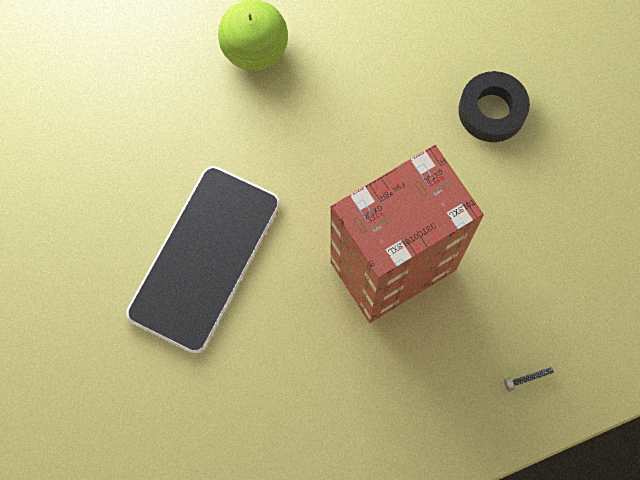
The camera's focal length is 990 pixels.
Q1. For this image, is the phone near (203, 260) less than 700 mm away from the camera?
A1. no

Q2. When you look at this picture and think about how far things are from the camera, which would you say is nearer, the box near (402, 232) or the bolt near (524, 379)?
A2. the box

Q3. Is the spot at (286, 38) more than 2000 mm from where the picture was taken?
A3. no

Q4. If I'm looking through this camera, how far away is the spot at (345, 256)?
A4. 775 mm

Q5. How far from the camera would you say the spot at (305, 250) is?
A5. 872 mm

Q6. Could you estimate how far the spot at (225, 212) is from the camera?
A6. 874 mm

